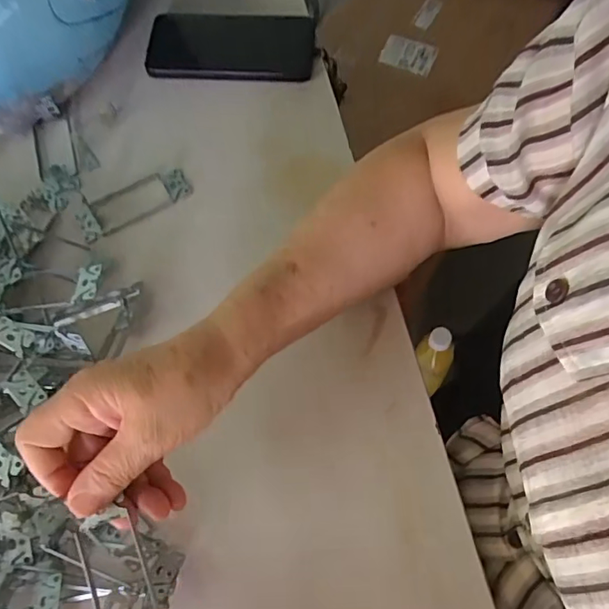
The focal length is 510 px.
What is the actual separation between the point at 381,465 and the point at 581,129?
0.25 metres

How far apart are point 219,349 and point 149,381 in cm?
4.4

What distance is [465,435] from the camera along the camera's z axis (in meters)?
0.41

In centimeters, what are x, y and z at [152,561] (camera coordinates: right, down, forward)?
(-10.8, 18.4, 34.0)

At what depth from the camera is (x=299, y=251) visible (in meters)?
0.35

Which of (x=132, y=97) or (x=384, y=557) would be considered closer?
(x=384, y=557)

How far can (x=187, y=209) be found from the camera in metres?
0.50

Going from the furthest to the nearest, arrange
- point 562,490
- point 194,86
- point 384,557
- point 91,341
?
1. point 194,86
2. point 91,341
3. point 384,557
4. point 562,490

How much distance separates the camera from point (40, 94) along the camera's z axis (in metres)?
0.53

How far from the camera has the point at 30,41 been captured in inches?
19.37

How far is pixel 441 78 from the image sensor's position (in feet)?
3.42

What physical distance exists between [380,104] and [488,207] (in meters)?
0.73

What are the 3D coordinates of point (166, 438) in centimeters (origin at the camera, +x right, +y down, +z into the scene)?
(-7.8, 7.8, 28.5)

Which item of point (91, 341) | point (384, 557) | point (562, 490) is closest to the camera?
point (562, 490)

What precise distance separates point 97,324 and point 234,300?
156 millimetres

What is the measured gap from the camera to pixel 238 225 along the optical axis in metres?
0.50

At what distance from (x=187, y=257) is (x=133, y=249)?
48 millimetres

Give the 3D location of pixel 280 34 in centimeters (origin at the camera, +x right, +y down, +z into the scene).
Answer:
(-2.2, -27.6, 59.7)

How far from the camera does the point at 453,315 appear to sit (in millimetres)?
1013

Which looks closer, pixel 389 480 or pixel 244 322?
pixel 244 322

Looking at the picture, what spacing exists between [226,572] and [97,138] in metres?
0.42

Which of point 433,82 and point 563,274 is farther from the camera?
point 433,82

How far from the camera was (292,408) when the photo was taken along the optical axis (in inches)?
15.55
